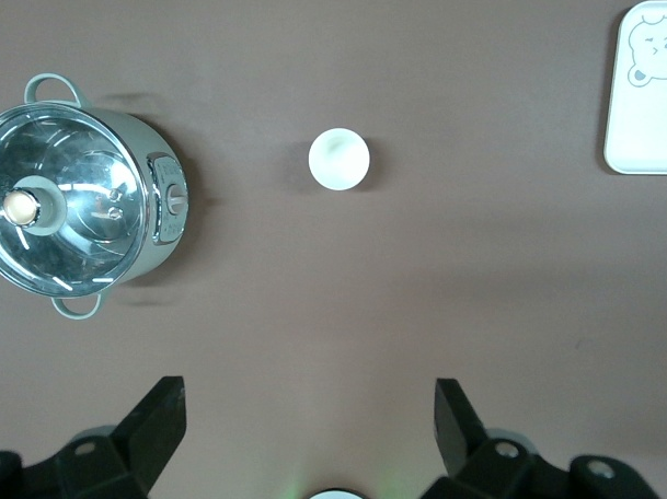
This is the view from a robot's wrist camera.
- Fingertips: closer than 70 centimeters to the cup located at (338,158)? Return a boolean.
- True
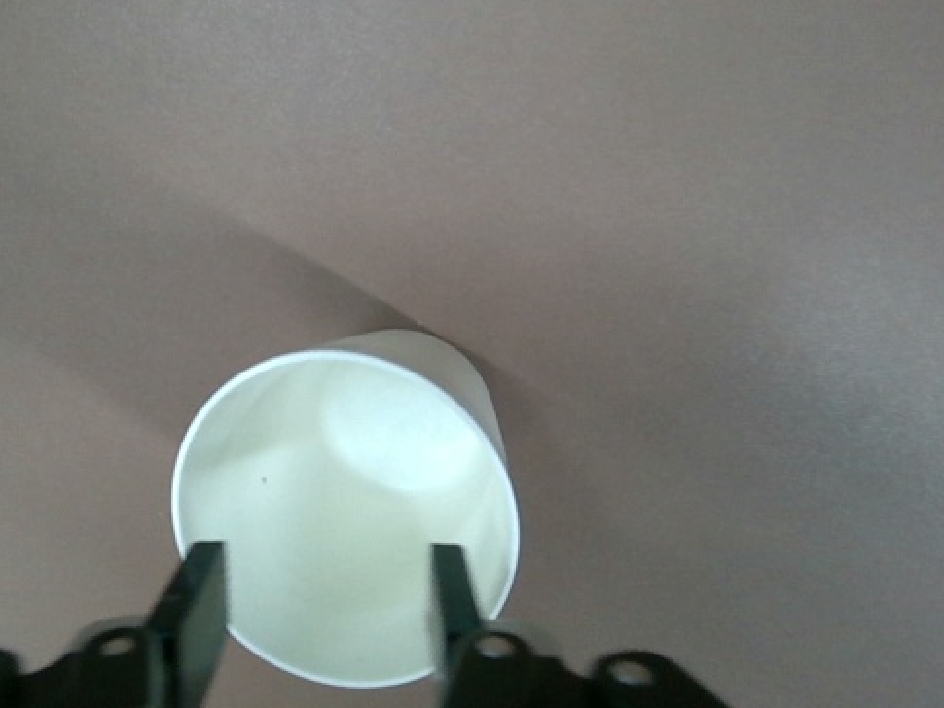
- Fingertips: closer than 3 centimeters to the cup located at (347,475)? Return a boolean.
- False
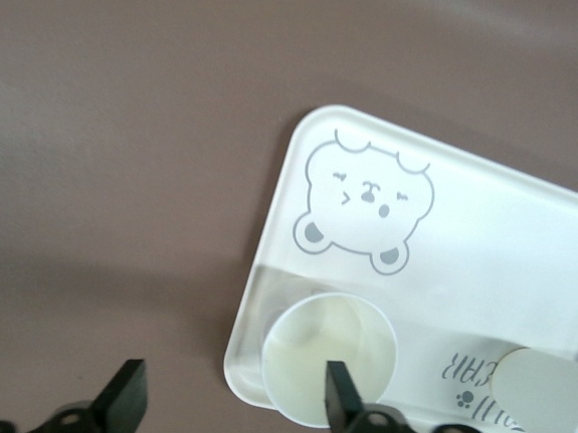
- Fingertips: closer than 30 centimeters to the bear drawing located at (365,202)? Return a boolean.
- True
